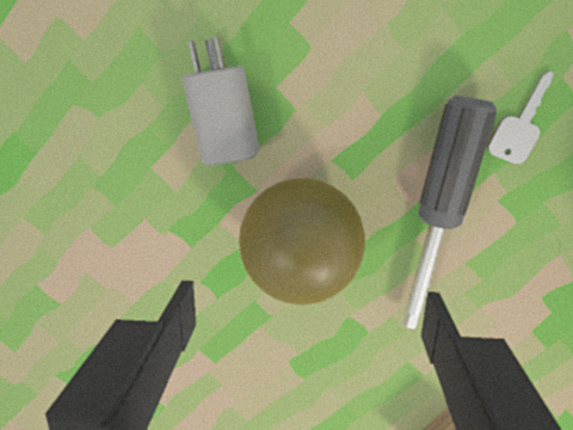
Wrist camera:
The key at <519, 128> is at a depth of 23.0 centimetres.
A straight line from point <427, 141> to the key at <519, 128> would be 4.9 centimetres long.
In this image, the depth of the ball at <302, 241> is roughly 19.6 centimetres.
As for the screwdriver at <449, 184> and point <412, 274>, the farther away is point <412, 274>.
